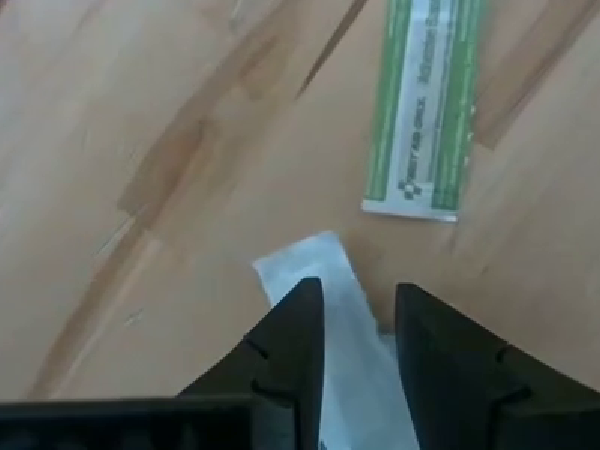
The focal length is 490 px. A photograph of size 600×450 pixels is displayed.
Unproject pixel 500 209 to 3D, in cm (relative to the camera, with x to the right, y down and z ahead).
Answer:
(4.5, -0.4, 10.8)

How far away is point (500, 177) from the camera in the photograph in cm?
10.7

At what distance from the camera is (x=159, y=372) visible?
123mm

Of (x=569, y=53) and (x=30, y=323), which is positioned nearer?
(x=569, y=53)

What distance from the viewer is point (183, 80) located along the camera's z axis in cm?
11.9

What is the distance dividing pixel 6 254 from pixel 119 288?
32mm

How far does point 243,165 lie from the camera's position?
4.61 inches

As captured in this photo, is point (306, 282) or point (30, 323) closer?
point (306, 282)

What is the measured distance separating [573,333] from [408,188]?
0.161 feet

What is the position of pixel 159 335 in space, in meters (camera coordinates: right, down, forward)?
(-0.035, 0.027, 0.122)

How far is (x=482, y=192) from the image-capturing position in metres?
0.108

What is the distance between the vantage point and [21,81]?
12.6cm

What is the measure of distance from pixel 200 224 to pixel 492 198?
0.069 metres

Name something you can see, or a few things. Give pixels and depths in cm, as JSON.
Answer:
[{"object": "plain white strip", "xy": [350, 326], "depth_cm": 11.4}, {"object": "green-striped strip", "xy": [428, 86], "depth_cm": 10.9}]

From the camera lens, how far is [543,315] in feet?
0.351

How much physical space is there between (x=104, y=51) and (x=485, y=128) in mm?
94

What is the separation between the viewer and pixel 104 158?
123 mm
